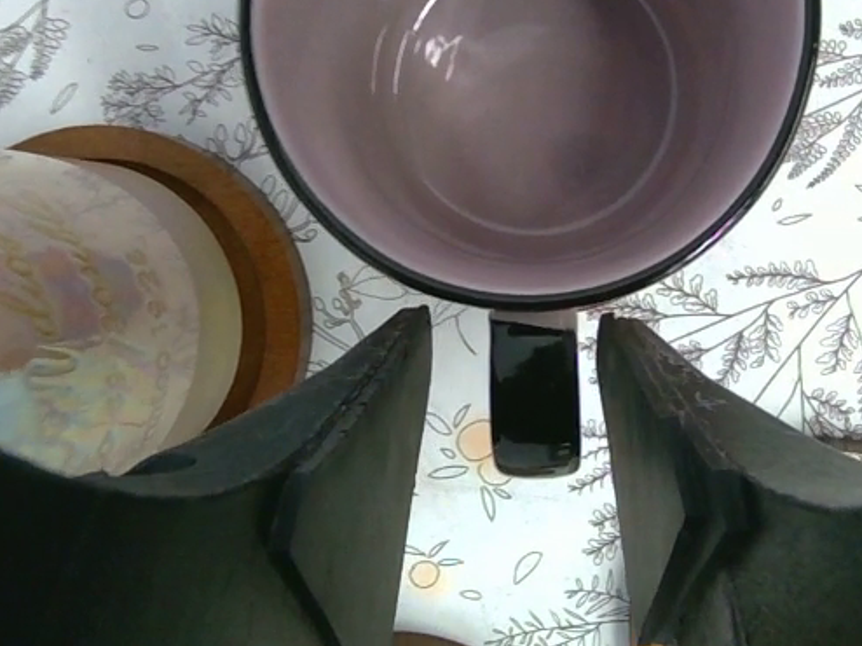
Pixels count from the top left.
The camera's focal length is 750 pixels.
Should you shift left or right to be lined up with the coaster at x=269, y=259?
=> left
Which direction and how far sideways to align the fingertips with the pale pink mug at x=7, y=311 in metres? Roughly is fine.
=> 0.08 to the left
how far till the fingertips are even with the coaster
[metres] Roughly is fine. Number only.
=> 0.04
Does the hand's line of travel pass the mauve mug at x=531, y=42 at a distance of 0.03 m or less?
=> yes
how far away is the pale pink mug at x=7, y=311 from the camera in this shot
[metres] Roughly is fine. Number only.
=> 0.11
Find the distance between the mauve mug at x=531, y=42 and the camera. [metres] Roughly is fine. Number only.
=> 0.19
